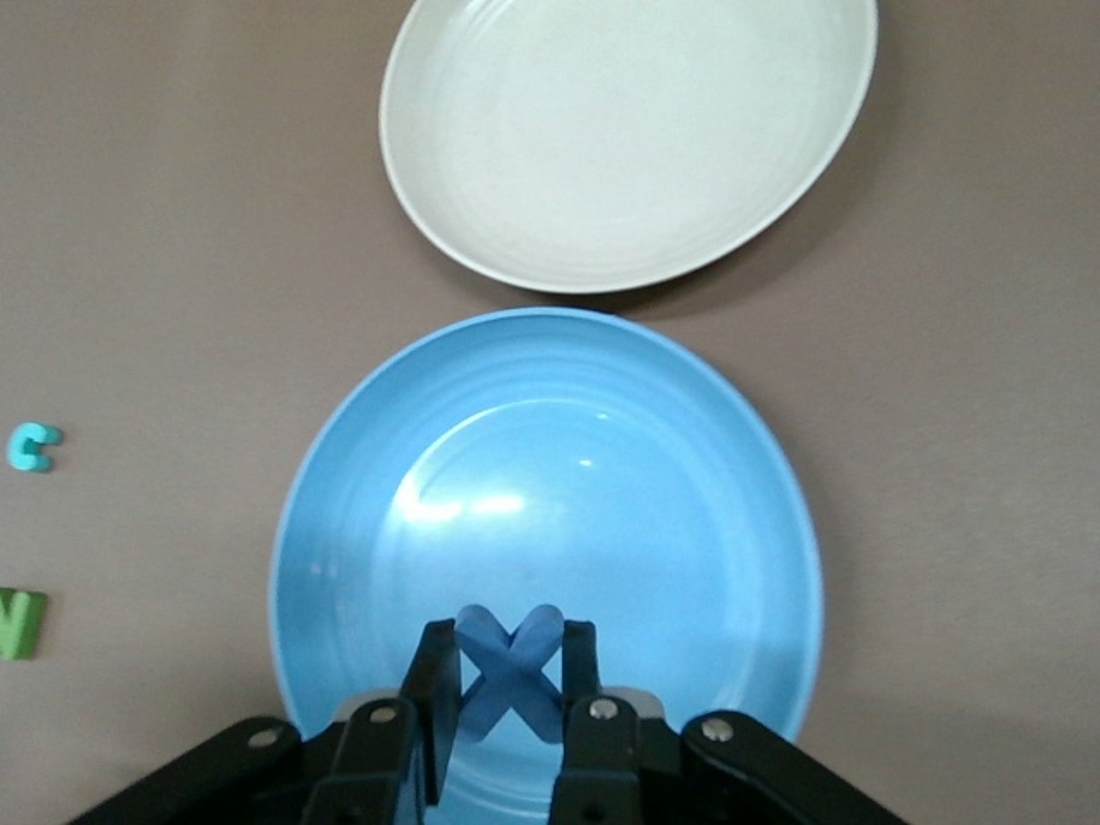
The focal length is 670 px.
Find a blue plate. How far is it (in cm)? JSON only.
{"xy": [547, 499], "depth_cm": 25.5}
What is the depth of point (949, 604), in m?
0.213
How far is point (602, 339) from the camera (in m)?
0.241
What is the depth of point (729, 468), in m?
0.228
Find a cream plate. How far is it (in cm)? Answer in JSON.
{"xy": [628, 129], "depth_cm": 27.7}
